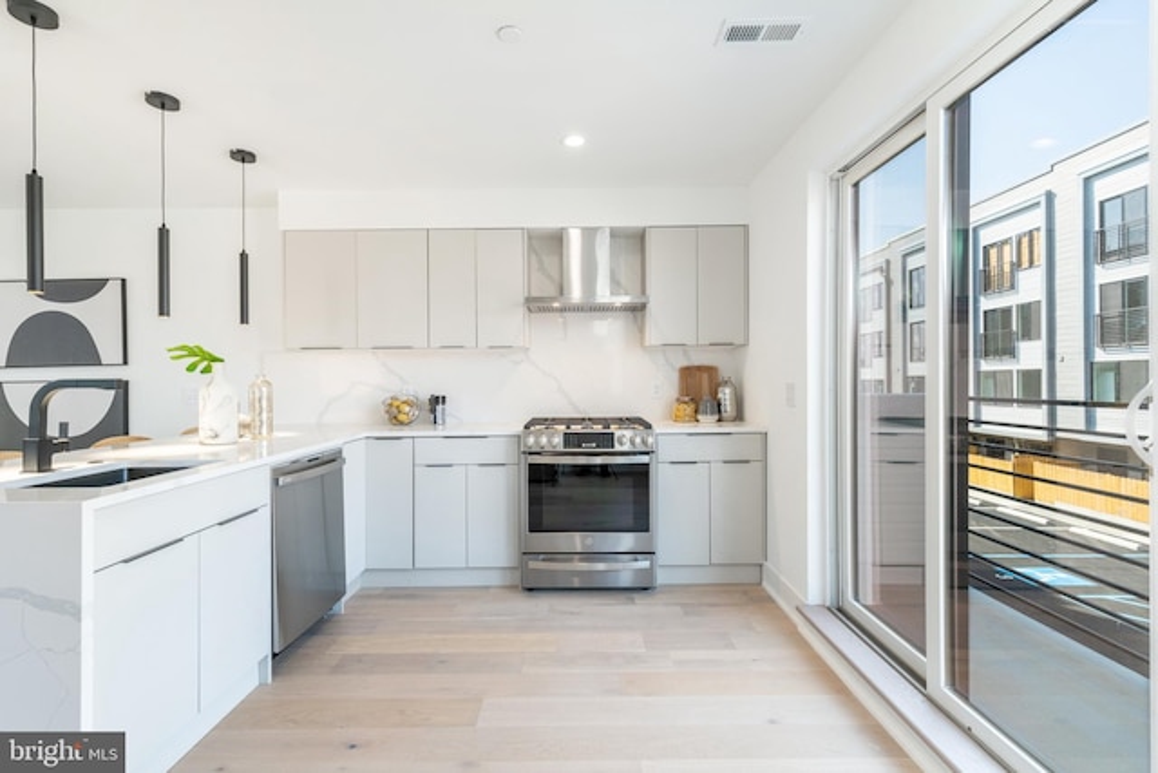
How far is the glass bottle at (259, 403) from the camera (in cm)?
297.9
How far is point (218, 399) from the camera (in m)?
2.637
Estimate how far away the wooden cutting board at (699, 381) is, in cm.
393.0
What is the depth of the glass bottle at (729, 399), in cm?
379.5
